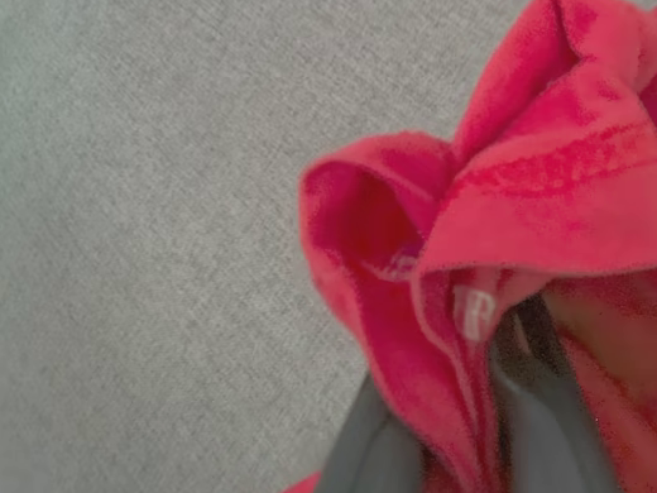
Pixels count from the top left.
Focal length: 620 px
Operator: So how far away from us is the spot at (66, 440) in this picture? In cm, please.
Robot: Its depth is about 23.7 centimeters.
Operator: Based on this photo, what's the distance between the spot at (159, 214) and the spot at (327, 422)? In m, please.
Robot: That's roughly 0.086 meters.
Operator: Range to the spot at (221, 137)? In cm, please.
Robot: It's 19.4 centimeters away.
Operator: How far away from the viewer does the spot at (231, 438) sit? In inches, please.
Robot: 7.4 inches, roughly.
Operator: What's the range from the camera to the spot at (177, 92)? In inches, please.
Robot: It's about 8.1 inches away.
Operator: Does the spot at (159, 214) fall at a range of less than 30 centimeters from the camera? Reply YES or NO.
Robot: YES
